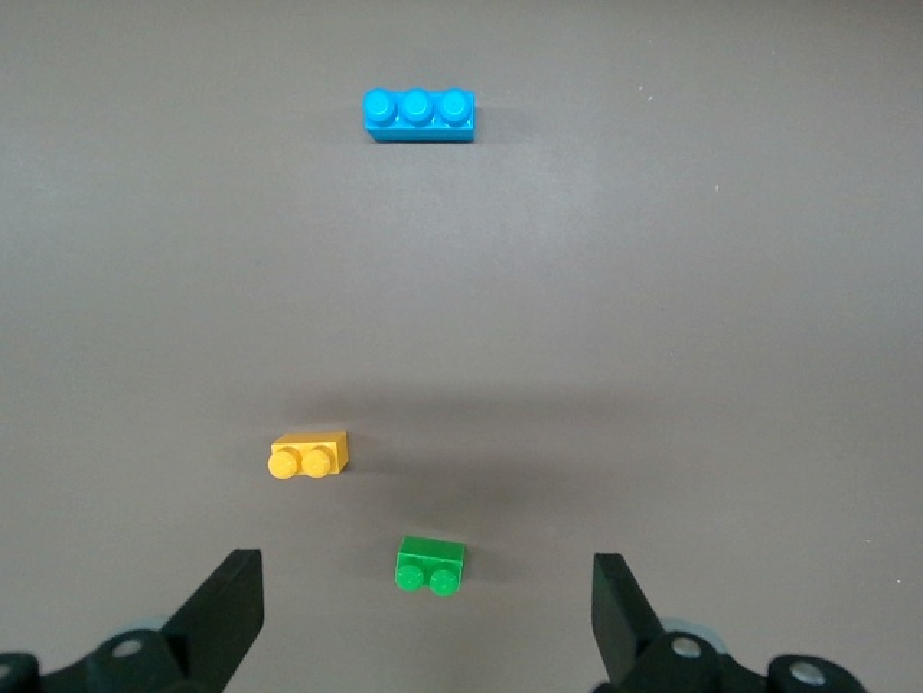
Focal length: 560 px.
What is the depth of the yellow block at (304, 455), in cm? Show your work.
True size ≈ 7.0 cm
Edge pixels: (269, 457), (347, 453)
Size in pixels = √((347 - 269)² + (457 - 453)²) = 78 px
Depth = focal length × true size / size in pixels = 560 × 7.0 / 78 = 50.3 cm
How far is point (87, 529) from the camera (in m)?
0.578
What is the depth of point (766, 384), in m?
0.535
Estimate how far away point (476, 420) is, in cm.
54.9
